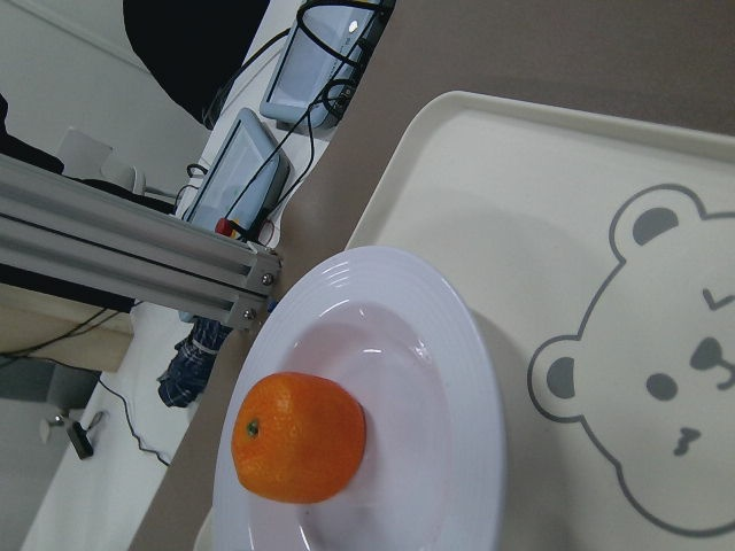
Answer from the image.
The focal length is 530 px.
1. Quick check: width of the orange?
Close to 7.3 cm.
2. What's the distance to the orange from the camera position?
27.2 cm or so.
